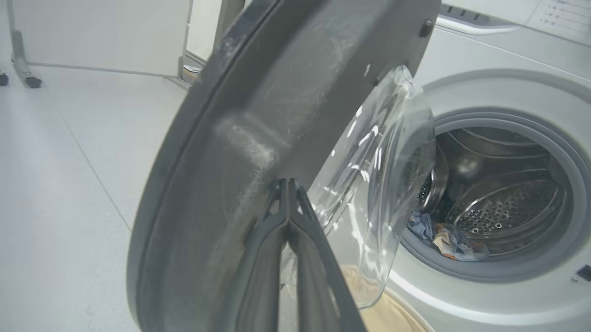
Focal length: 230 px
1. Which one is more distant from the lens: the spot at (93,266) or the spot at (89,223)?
spot at (89,223)
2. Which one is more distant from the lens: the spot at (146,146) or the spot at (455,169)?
spot at (146,146)
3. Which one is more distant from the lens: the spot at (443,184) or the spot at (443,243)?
spot at (443,184)
